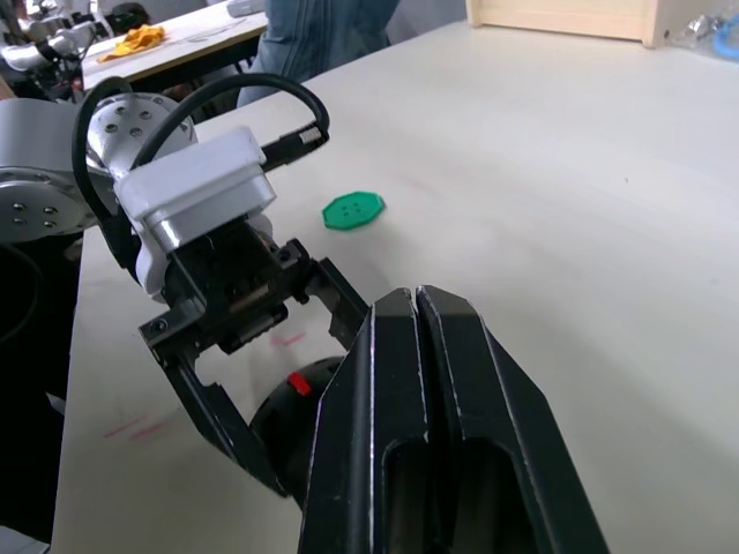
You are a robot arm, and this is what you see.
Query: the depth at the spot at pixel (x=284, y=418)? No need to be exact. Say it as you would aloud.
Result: seven inches
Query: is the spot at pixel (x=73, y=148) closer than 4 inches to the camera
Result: nope
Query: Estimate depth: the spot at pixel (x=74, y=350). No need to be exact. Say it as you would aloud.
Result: thirteen inches
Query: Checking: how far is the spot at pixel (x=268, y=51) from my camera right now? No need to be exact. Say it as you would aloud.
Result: thirty-seven inches
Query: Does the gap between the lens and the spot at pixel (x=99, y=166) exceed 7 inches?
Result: yep
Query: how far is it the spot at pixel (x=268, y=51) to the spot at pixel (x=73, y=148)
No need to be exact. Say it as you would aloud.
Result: thirty-three inches
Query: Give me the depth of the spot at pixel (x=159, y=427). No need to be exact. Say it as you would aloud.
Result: ten inches
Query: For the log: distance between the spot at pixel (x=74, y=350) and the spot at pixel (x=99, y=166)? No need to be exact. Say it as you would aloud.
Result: seven inches
